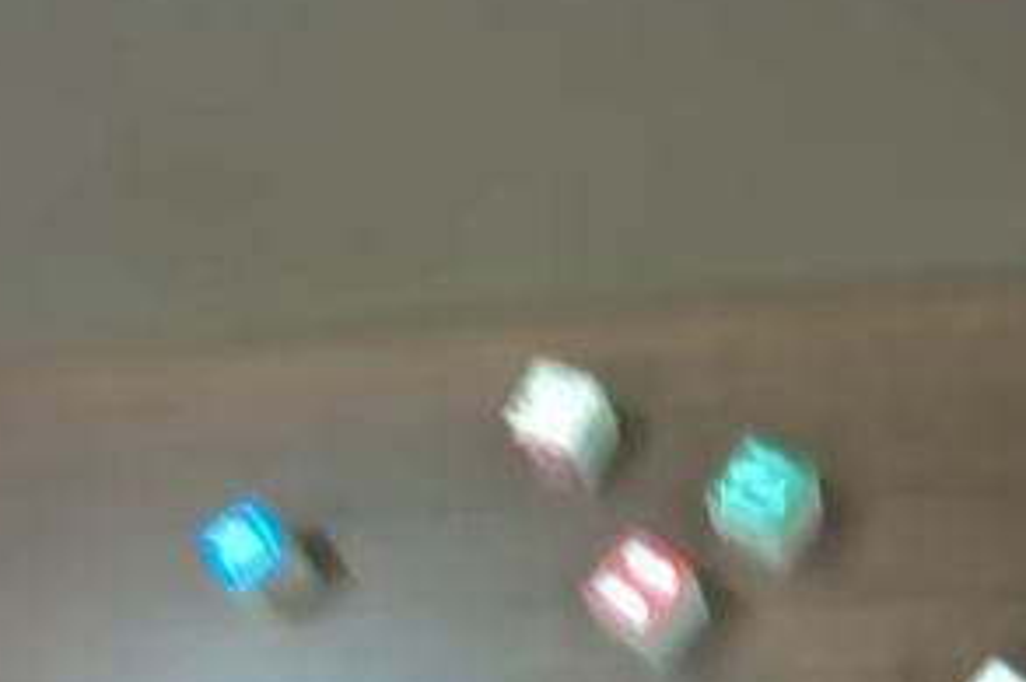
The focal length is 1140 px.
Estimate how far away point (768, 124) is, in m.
0.41
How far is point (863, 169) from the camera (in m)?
0.42
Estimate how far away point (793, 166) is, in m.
0.42
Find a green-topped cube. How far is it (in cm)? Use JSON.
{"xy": [765, 505], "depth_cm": 40.8}
